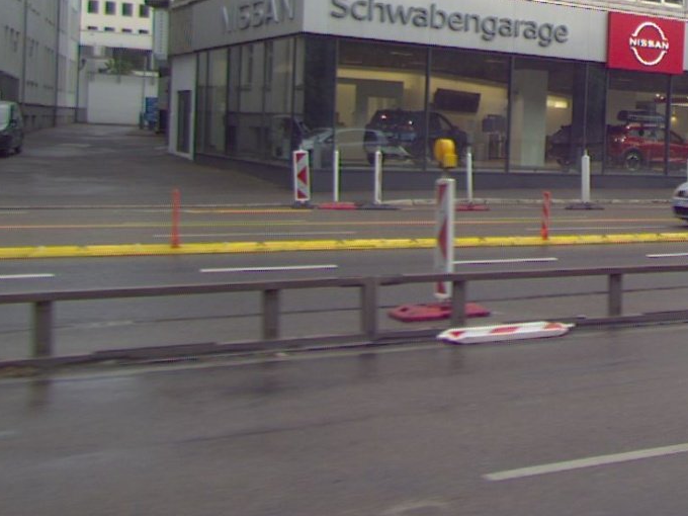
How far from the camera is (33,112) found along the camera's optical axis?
64.0 metres

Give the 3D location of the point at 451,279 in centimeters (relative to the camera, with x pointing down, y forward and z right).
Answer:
(17, 819, 87)

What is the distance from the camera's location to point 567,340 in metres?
8.06

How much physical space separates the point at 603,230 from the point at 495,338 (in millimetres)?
8750

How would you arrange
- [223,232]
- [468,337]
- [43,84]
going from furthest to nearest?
[43,84] → [223,232] → [468,337]

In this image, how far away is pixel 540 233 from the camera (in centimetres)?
1453

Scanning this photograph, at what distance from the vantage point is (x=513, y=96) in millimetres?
34371

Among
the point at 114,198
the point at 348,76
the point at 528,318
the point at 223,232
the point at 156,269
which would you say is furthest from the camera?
the point at 348,76

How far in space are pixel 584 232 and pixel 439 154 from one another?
19.3 feet

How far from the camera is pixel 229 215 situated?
20.2 meters

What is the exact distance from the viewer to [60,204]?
22.9 meters

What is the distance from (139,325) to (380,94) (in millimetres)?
25921

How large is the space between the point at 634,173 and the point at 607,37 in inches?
169

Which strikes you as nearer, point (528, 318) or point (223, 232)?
point (528, 318)

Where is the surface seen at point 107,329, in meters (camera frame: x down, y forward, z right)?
(0.54, 9.13, -1.87)

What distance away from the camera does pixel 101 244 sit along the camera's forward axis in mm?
14176

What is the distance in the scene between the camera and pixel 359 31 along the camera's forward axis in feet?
87.4

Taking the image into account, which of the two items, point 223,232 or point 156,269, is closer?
point 156,269

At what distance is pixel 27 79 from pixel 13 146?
21565mm

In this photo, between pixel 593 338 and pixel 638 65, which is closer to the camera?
pixel 593 338

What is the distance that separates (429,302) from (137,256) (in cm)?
437

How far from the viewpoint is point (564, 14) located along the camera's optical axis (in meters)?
28.8

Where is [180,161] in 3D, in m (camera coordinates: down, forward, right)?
(-3.29, 36.85, -5.41)
